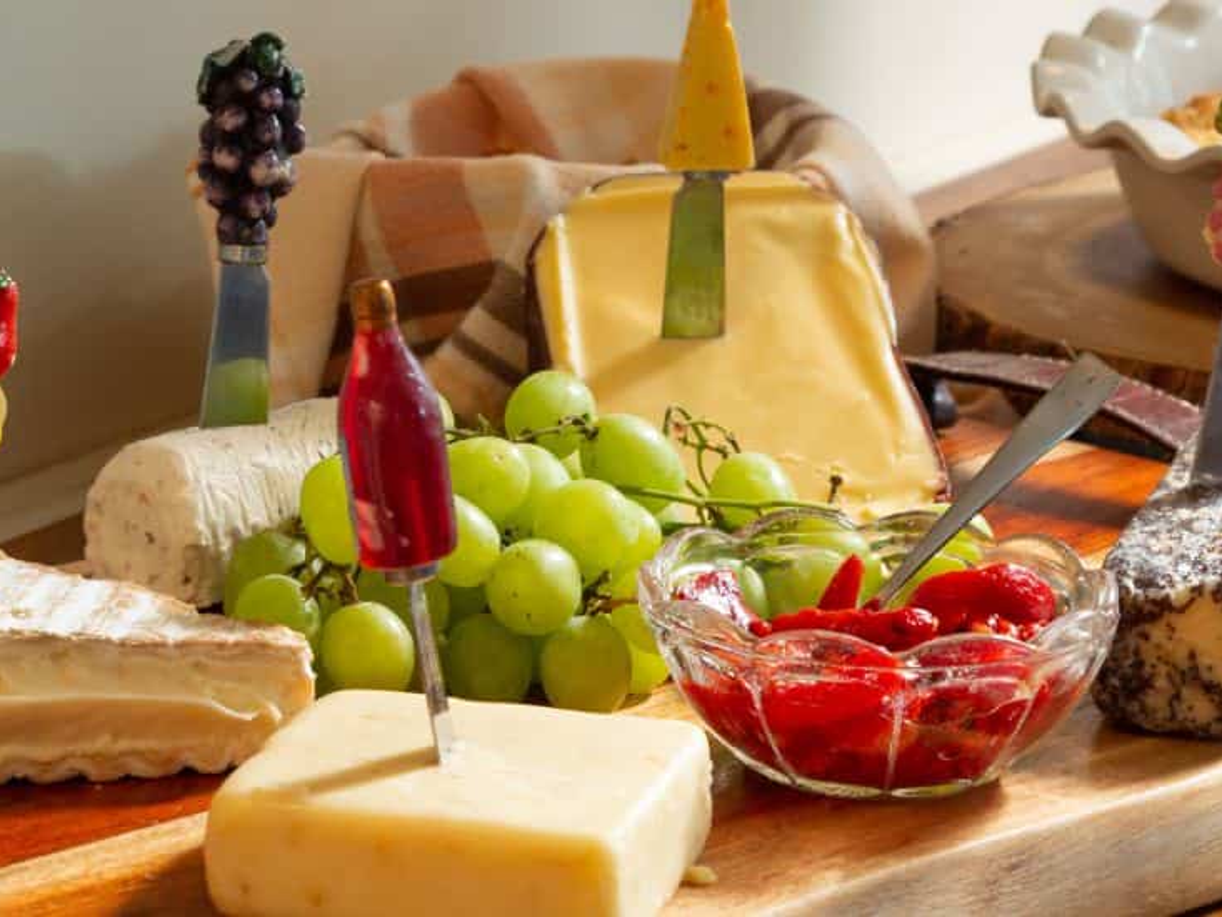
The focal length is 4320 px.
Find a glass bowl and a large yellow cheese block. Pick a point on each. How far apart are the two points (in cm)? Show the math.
Glass bowl: pixel (862, 681), depth ≈ 99.8 cm
Large yellow cheese block: pixel (771, 344), depth ≈ 124.2 cm
Difference across the image ≈ 8.4 cm
Depth difference = 124.2 - 99.8 = 24.4 cm
Distance = sqrt(difference across the image^2 + depth difference^2) = sqrt(8.4^2 + 24.4^2) = 25.8 cm
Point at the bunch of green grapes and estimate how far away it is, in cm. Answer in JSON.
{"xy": [517, 549], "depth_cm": 108.9}
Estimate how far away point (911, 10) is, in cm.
163.2
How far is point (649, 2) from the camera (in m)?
1.507
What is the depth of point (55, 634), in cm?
103.8
